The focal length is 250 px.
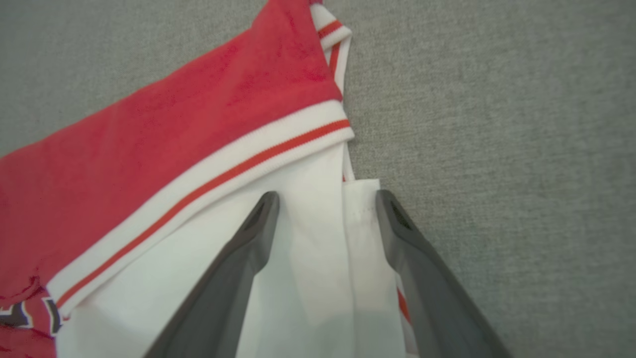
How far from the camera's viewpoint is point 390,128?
0.334ft

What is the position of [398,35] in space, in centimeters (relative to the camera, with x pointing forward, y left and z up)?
(10.7, -3.6, 6.3)

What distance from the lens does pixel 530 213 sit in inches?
3.42

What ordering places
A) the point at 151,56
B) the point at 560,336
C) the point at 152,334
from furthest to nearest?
the point at 151,56, the point at 152,334, the point at 560,336

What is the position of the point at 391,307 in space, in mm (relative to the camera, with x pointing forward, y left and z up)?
(93, -28, -49)

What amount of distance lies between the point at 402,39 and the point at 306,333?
131 millimetres

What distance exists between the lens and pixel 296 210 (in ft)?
0.338

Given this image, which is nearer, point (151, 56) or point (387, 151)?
point (387, 151)

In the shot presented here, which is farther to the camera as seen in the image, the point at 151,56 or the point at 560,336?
the point at 151,56

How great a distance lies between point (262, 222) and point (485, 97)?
0.098m

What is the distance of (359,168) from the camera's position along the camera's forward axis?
4.05 inches

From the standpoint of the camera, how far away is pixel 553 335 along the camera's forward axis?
0.082m

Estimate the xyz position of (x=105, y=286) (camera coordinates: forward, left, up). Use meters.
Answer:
(0.117, 0.106, -0.054)

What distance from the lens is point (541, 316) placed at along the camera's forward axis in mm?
83

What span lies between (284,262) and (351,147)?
0.056 meters

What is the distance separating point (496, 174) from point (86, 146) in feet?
0.655

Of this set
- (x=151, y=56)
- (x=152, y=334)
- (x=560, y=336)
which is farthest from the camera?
(x=151, y=56)

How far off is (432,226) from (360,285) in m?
0.036

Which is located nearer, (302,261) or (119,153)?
(302,261)

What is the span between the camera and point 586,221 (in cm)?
8.3

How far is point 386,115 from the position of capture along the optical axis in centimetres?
10.3

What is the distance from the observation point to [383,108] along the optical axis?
0.340 ft
